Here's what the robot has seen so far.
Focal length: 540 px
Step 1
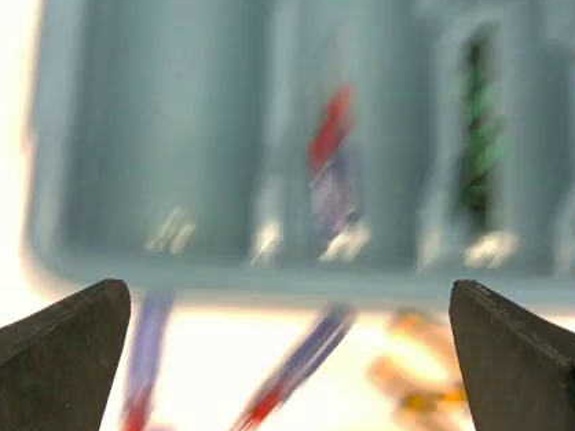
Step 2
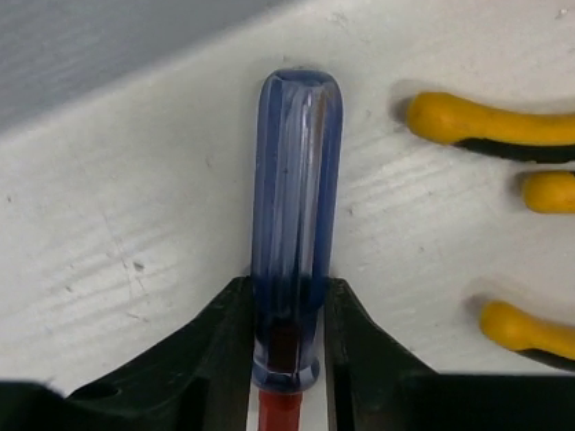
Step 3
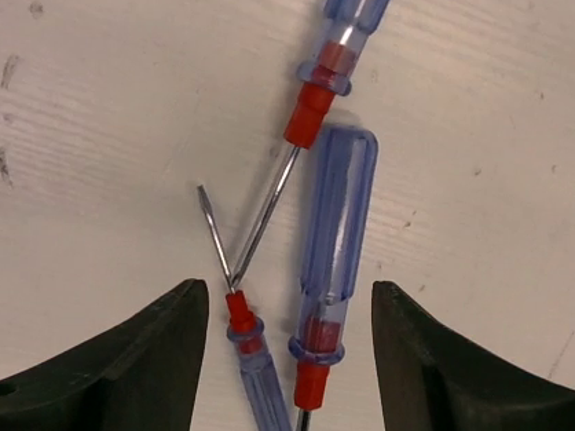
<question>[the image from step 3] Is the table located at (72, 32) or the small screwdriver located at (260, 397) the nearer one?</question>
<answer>the table</answer>
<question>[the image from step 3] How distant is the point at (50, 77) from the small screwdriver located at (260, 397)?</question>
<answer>about 0.148 m</answer>
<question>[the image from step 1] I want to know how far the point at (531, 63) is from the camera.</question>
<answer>about 0.443 m</answer>
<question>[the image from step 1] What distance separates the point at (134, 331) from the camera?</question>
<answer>about 0.367 m</answer>
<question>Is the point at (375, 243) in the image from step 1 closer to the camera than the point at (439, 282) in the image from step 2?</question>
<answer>nope</answer>
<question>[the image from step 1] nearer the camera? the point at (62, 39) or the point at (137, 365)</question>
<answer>the point at (62, 39)</answer>
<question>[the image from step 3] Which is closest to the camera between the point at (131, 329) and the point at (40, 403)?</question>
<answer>the point at (40, 403)</answer>
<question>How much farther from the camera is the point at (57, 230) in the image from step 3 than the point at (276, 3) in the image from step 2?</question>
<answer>0.074 m</answer>
